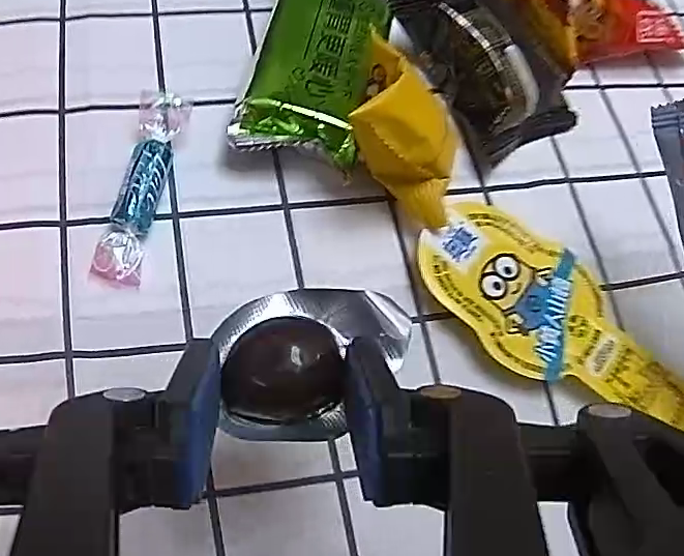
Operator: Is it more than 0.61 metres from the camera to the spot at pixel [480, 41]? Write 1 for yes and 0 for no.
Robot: 0
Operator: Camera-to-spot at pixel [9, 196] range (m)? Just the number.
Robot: 0.249
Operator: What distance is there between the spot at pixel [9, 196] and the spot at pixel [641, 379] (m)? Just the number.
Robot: 0.229
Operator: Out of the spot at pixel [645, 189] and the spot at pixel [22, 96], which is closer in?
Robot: spot at pixel [22, 96]
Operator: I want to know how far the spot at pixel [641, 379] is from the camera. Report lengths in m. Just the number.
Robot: 0.259
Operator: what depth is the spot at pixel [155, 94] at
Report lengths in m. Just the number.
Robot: 0.280
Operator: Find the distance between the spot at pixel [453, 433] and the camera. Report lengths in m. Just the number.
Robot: 0.099
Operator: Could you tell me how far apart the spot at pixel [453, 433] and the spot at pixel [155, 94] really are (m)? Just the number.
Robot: 0.218
